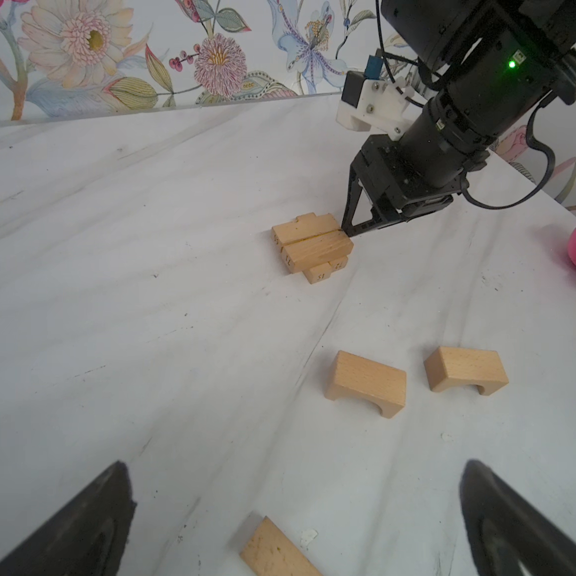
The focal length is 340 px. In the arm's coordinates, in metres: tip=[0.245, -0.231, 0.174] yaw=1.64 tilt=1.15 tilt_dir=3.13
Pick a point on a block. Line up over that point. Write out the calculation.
Block: pixel (376, 382)
Going straight down, the gripper lands at: (251, 538)
Offset right in the picture ≈ 0.092 m
Offset up in the picture ≈ 0.096 m
Picture right, in the arm's axes = (cos(yaw), sin(yaw)) = (cos(1.64), sin(1.64)) = (-0.069, 0.998)
Picture up, in the arm's axes = (-sin(yaw), cos(yaw)) = (-0.998, -0.069)
Move = offset right × picture right + offset up × picture up = 0.092 × (-0.069, 0.998) + 0.096 × (-0.998, -0.069) = (-0.102, 0.085) m
Goal = tip + move = (0.245, -0.231) + (-0.102, 0.085) = (0.143, -0.146) m
Distance to move = √((-0.102)² + 0.085²) = 0.133 m
Already lined up (within 0.02 m)? 0.133 ≥ 0.02, so no
